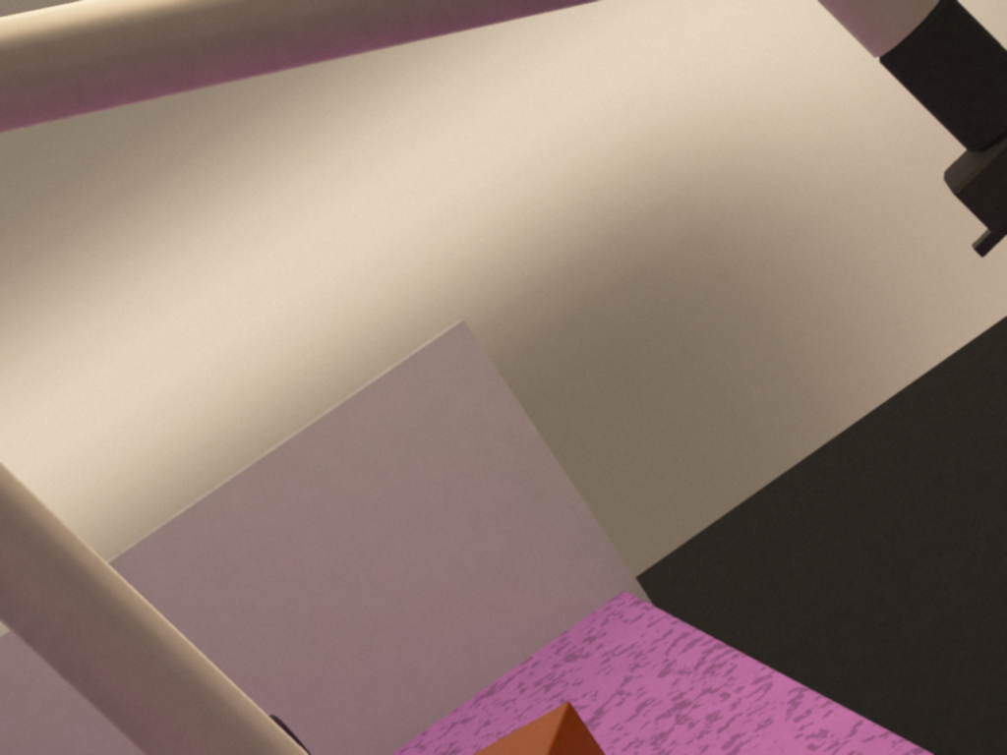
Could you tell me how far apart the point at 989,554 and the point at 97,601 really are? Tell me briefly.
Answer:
approx 3.64 metres
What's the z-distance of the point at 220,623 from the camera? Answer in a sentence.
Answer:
That's 1.83 metres.
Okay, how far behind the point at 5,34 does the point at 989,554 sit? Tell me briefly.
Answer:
3.50 metres behind.
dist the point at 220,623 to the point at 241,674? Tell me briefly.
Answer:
Best guess: 0.04 metres.
